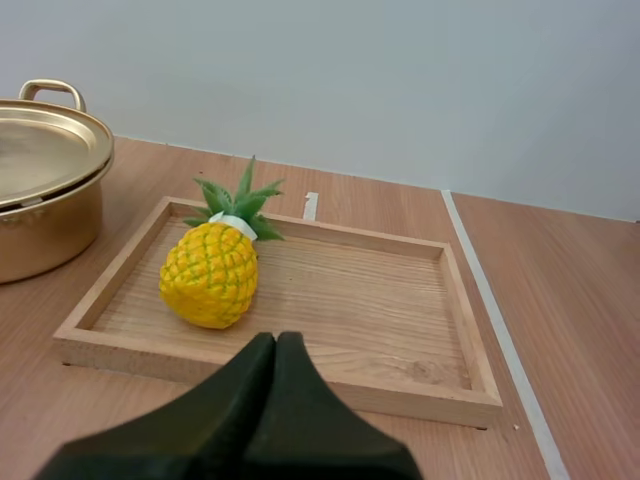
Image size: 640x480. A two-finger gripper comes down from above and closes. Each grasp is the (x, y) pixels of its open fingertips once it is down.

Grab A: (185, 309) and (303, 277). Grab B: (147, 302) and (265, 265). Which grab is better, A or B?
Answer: B

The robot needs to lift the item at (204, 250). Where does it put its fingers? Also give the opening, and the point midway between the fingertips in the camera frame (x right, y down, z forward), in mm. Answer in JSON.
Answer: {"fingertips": [[143, 284], [273, 279]], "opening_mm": 81, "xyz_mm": [-72, 24, 251]}

